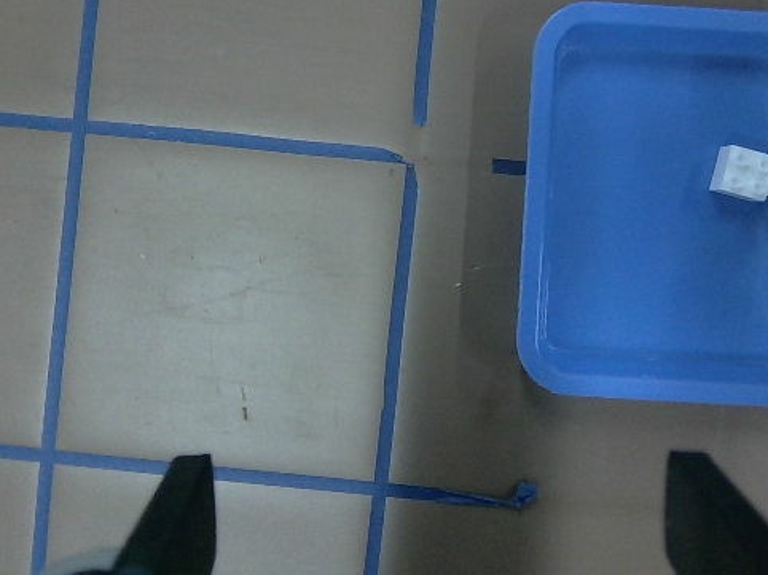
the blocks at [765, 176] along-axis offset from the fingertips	34.8cm
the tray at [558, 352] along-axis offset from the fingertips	35.0cm
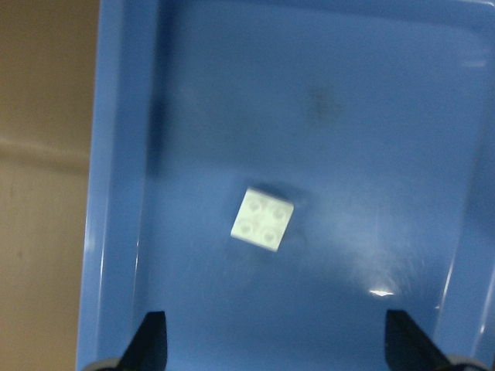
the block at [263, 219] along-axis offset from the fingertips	10.8cm
